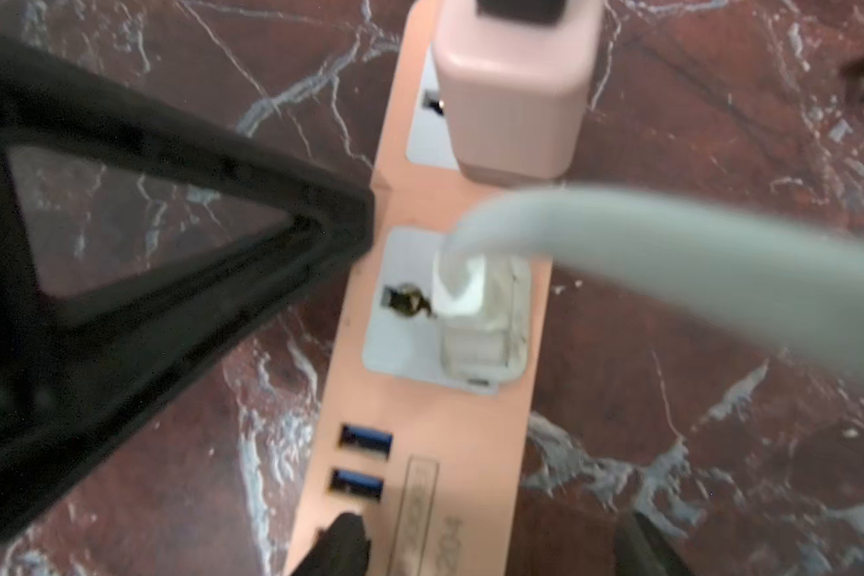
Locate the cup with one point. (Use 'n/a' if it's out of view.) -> n/a
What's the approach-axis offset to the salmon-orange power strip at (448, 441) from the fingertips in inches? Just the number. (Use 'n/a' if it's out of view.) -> 0.5
